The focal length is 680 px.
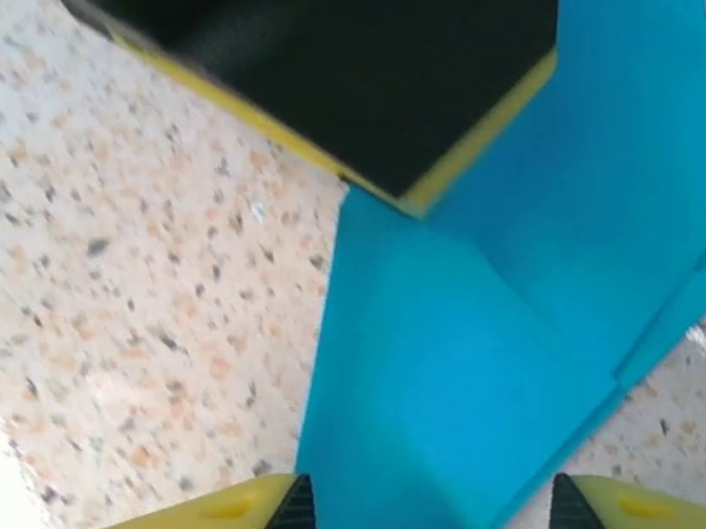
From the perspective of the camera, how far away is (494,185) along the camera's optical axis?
158 mm

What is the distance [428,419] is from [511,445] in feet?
0.057

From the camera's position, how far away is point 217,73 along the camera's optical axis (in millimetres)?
72

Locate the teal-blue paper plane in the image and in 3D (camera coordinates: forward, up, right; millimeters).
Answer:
(525, 303), at (145, -9, 38)

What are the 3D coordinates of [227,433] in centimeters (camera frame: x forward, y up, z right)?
(13.9, -3.4, -2.5)

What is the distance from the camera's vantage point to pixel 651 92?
0.167 m

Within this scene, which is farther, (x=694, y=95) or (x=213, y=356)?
(x=694, y=95)

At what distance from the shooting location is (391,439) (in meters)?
0.135

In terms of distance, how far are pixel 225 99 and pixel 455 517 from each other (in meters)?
0.091

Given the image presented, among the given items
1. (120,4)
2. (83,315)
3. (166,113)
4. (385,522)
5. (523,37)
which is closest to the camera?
(120,4)

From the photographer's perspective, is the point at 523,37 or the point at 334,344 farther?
the point at 334,344

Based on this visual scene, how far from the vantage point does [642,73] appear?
0.170 meters

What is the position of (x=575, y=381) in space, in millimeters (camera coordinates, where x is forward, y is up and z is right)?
(138, -24, 46)

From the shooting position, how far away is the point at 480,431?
13.5 centimetres

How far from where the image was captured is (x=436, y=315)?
0.145 m

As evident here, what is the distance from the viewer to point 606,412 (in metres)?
0.136

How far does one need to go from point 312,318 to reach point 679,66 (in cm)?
11.7
